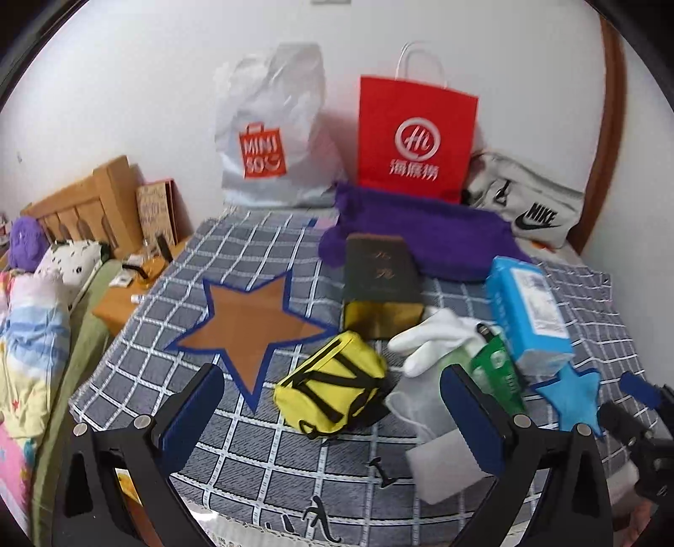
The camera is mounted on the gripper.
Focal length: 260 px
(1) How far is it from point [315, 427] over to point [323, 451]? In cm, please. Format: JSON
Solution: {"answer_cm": 3.4}
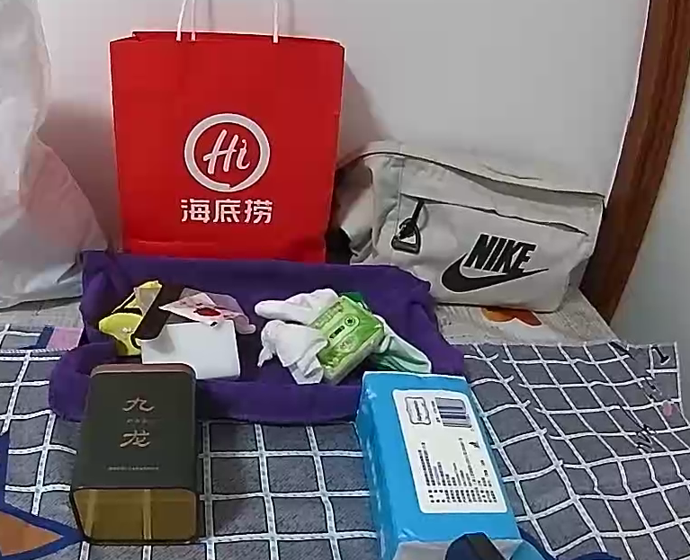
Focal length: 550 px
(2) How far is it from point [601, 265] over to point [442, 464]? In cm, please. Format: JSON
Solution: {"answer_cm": 63.3}
